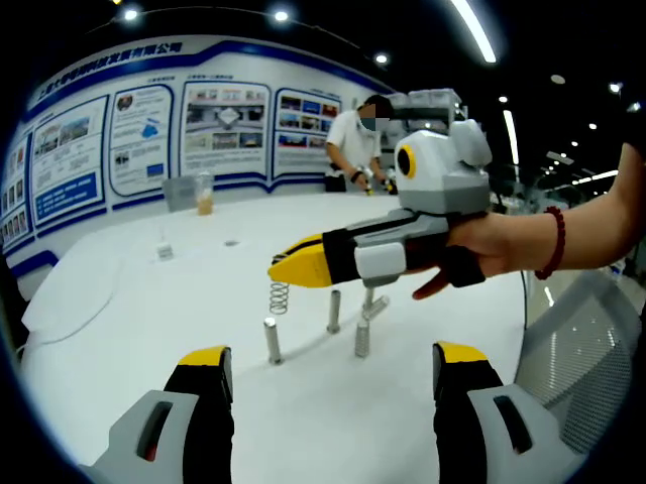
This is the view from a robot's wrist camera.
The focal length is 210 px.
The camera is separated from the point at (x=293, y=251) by 7.0 in.
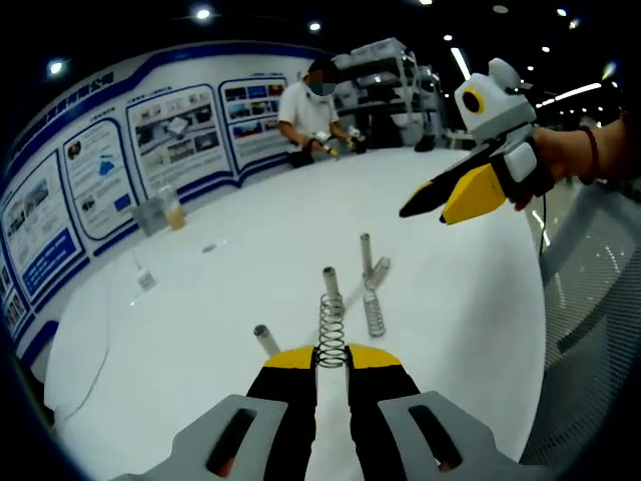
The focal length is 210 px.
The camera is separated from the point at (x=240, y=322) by 9.2 in.
